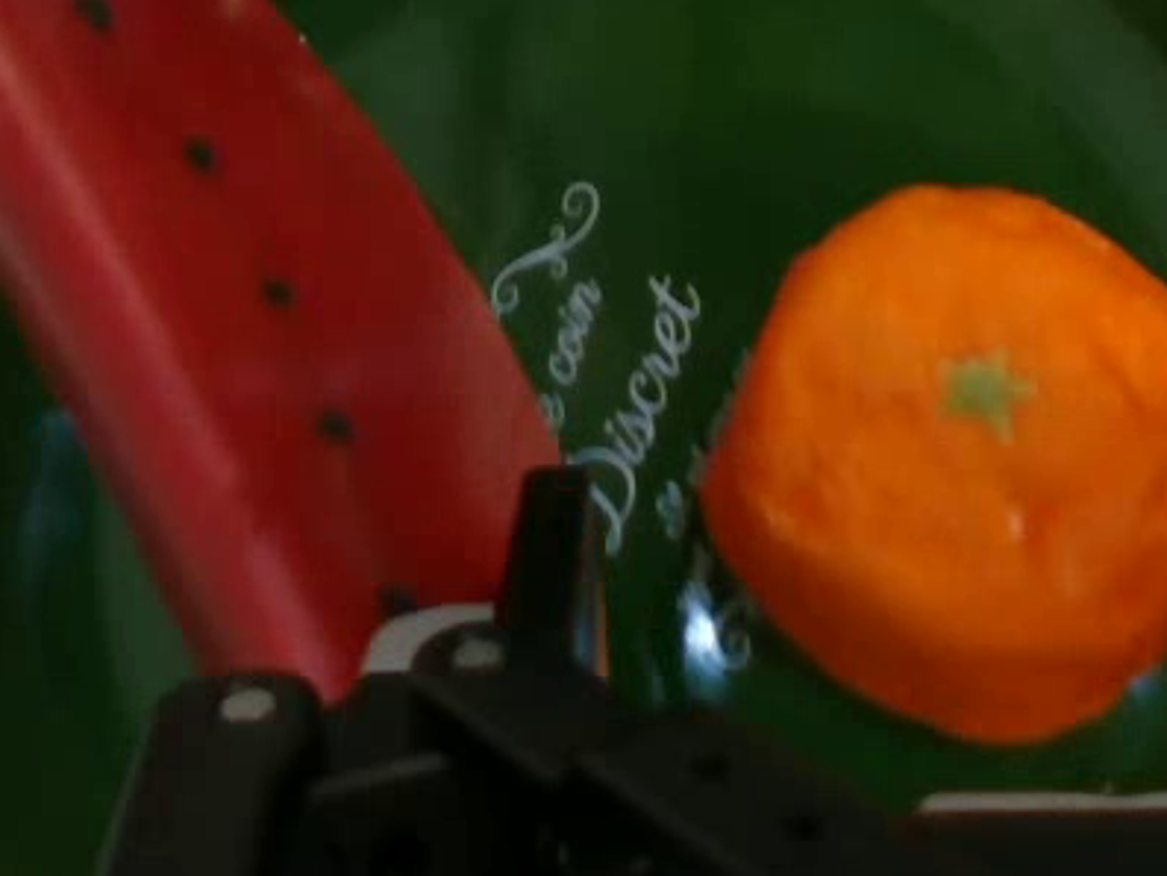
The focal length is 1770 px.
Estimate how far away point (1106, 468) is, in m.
0.188
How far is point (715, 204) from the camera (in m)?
0.252
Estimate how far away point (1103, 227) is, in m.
0.241
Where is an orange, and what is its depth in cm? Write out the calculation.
Location: (977, 471)
Endpoints: (879, 704), (1084, 226)
Size in pixels = √((1084 - 879)² + (704 - 226)²) = 520 px
Real size ≈ 6.0 cm
Depth = focal length × real size / size in pixels = 1770 × 6.0 / 520 = 20.4 cm
